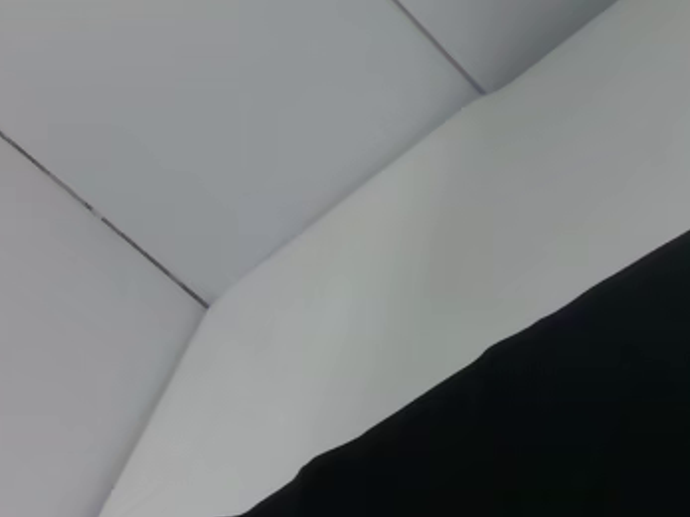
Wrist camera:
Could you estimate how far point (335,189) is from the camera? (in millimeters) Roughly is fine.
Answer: Around 1131 mm.
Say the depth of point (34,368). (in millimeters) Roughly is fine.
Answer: Around 1083 mm.
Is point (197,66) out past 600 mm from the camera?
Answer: Yes.
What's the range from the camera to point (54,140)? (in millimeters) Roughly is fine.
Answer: Around 1149 mm.
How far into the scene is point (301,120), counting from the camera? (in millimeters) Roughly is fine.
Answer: Around 1088 mm.
